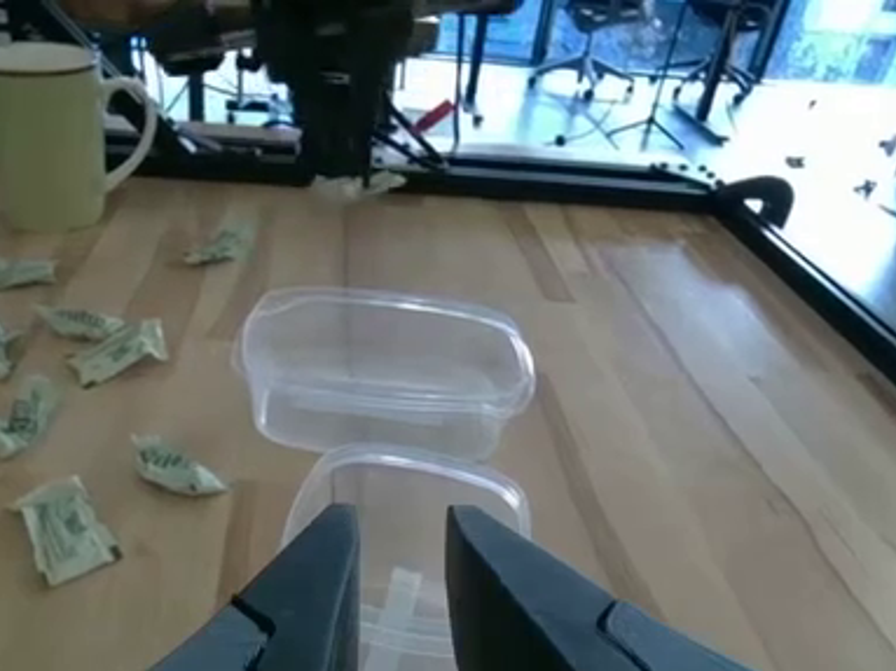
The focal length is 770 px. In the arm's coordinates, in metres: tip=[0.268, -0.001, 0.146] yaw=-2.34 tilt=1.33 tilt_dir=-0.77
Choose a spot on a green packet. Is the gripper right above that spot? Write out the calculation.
Green packet: at (160, 464)
Where the gripper would land: below the picture
Gap right in the picture ≈ -0.096 m
Gap up in the picture ≈ 0.201 m
Picture right, in the arm's axes = (cos(yaw), sin(yaw)) = (cos(-2.34), sin(-2.34)) = (-0.696, -0.718)
Picture up, in the arm's axes = (-sin(yaw), cos(yaw)) = (0.718, -0.696)
Move = gap right × picture right + gap up × picture up = -0.096 × (-0.696, -0.718) + 0.201 × (0.718, -0.696) = (0.211, -0.071) m
Target = tip + move = (0.268, -0.001) + (0.211, -0.071) = (0.479, -0.072) m
Length of the move = √(0.211² + (-0.071)²) = 0.223 m
Lined up (within 0.02 m)? 0.223 ≥ 0.02, so no
